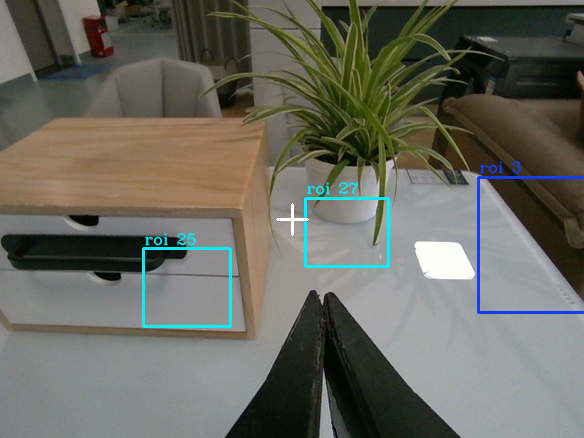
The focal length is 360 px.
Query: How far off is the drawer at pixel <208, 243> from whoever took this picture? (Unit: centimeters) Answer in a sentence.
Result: From the viewpoint of this photo, the drawer at pixel <208, 243> is 38.8 cm away.
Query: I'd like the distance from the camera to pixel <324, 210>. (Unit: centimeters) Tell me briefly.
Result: The z-distance from the camera to pixel <324, 210> is 70.3 cm.
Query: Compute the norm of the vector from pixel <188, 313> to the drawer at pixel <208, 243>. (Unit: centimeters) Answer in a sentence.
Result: The straight-line distance between pixel <188, 313> and the drawer at pixel <208, 243> is 12.1 cm.
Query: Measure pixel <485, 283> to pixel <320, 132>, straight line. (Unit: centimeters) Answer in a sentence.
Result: In the real scene, pixel <485, 283> and pixel <320, 132> are separated by 36.8 cm, point to point.
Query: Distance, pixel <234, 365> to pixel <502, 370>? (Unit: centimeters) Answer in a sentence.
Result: A straight line from pixel <234, 365> to pixel <502, 370> would be 34.1 cm long.
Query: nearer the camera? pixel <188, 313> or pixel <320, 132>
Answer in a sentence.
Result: In this photo, of pixel <188, 313> and pixel <320, 132>, the one closer to the camera is pixel <188, 313>.
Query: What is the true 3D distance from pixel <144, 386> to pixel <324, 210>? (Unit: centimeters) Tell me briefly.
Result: Straight-line distance, pixel <144, 386> to pixel <324, 210>: 42.1 cm.
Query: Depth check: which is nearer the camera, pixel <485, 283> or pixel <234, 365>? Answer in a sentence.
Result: Between pixel <485, 283> and pixel <234, 365>, the one that comes first in depth is pixel <234, 365>.
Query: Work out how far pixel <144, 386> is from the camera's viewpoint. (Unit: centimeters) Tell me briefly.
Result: The depth of pixel <144, 386> is 43.6 cm.
